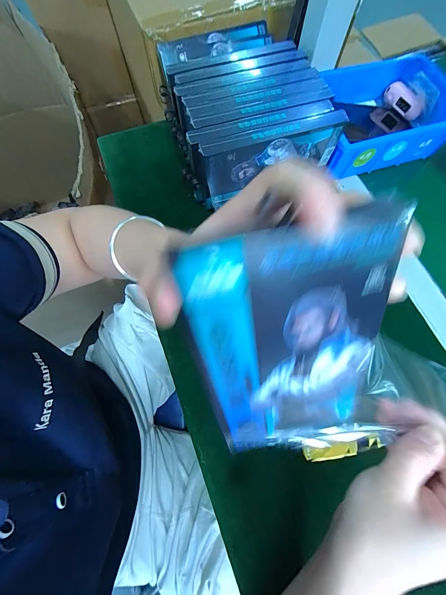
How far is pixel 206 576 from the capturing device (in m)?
0.377

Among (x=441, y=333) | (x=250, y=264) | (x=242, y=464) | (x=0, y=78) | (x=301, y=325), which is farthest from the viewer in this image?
(x=0, y=78)

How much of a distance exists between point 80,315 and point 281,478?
683 millimetres

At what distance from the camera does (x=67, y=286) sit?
0.283 m

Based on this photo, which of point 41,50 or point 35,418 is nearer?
point 35,418

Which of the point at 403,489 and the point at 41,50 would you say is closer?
the point at 403,489

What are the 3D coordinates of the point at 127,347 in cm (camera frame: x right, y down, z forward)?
(-19.1, 10.0, 49.0)

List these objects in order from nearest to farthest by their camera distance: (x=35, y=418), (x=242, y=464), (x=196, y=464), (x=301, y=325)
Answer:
(x=301, y=325) → (x=35, y=418) → (x=242, y=464) → (x=196, y=464)

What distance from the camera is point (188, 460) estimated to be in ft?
1.534

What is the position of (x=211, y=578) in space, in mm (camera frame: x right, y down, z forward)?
(-18, 434, 379)

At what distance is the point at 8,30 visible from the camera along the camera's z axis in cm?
67.3

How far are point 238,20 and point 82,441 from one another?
596 mm

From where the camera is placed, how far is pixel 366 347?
5.36 inches

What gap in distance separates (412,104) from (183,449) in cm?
70.1

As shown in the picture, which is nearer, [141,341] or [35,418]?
[35,418]

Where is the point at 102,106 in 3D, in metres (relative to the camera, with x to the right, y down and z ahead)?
(-0.425, -0.673, 0.866)

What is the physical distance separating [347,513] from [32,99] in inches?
54.18

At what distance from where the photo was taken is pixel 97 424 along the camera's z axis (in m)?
0.307

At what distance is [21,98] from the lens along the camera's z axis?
912 mm

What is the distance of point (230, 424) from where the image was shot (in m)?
0.160

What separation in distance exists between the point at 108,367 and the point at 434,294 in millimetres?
521

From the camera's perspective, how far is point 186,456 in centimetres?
47.5

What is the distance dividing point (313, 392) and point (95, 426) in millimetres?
279
